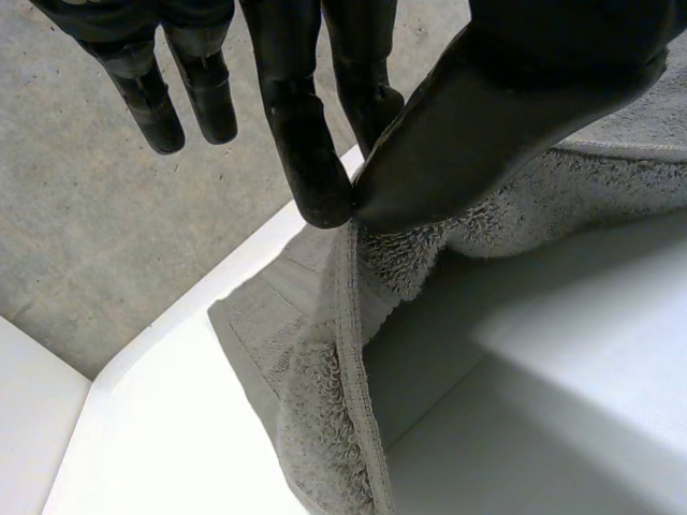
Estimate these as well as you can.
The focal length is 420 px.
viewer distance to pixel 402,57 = 716 mm.
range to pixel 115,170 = 601 mm.
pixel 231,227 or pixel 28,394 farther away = Pixel 231,227.
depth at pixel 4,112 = 542 mm.
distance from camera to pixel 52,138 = 566 mm.
